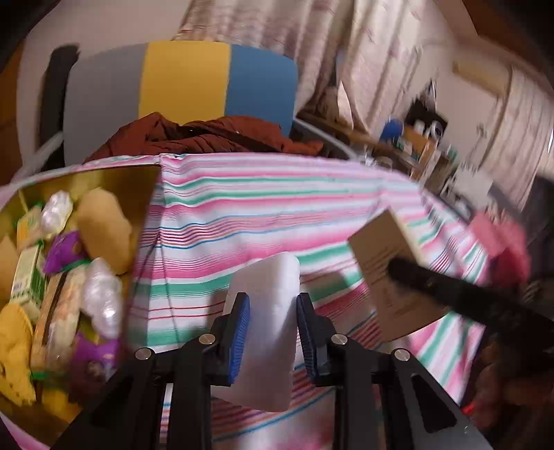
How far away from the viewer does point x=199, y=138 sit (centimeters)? ~45.9 cm
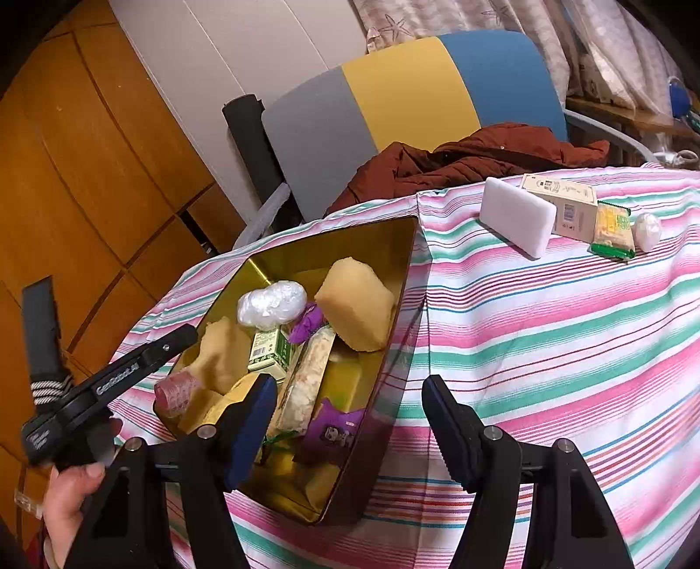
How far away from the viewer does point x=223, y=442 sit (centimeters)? ~7.0 cm
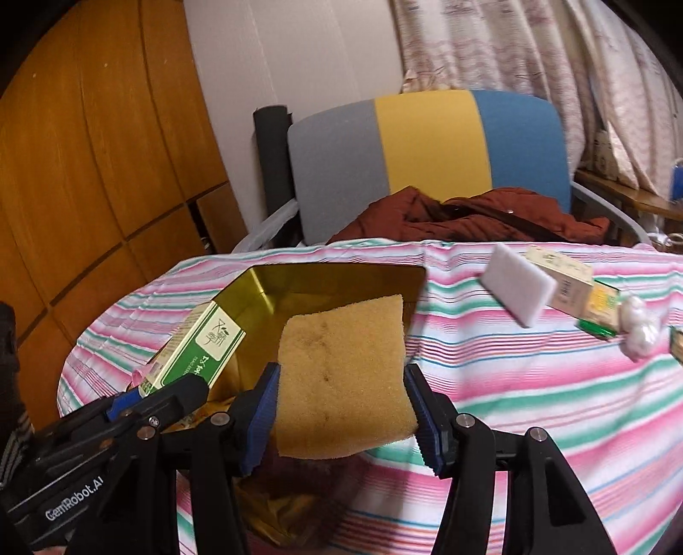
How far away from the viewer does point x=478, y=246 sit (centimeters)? ~38.2 cm
